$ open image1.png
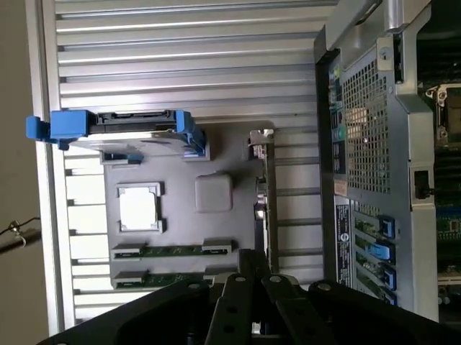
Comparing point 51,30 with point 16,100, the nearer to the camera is point 51,30.
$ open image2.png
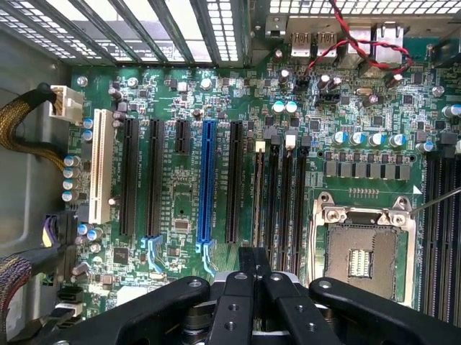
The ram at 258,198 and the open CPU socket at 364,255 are 88 mm apart.
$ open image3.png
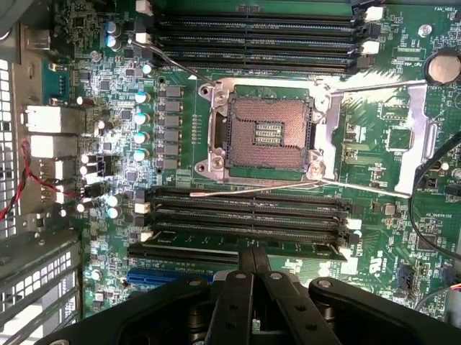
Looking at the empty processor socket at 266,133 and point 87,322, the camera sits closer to point 87,322.
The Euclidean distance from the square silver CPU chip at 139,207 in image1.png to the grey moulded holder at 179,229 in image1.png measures 57 mm.
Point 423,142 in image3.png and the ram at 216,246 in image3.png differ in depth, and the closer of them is point 423,142 in image3.png.
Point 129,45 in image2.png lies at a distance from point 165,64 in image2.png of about 33 mm.
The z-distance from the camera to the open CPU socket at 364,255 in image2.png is 208 mm.
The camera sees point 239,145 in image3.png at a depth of 204 mm.
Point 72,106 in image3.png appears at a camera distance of 205 mm.
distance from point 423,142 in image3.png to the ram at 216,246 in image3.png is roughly 134 mm
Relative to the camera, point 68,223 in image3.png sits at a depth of 225 mm.
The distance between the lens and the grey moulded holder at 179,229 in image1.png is 360 mm.
